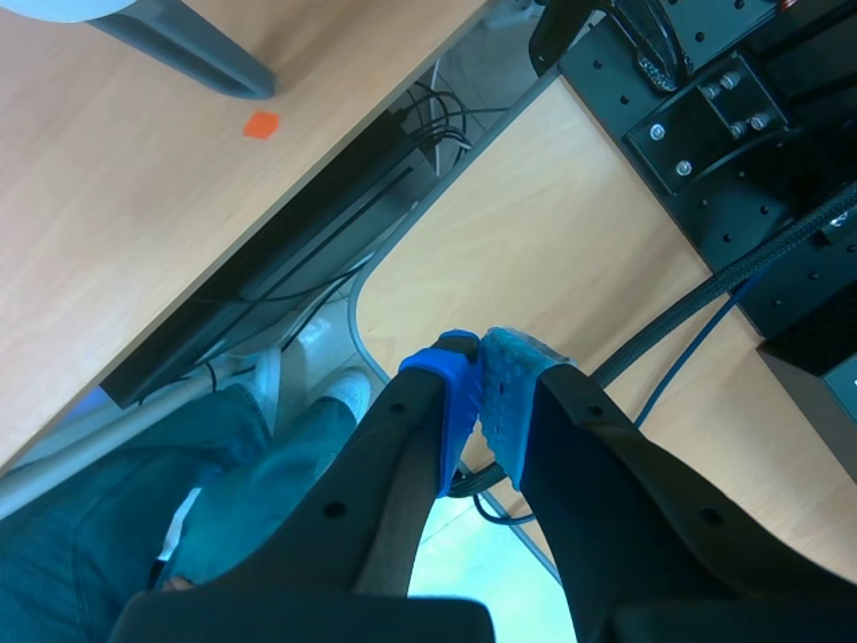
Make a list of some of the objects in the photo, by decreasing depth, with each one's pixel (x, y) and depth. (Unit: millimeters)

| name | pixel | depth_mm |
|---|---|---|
| orange square sticker | [261, 125] | 396 |
| grey plastic stand | [169, 31] | 249 |

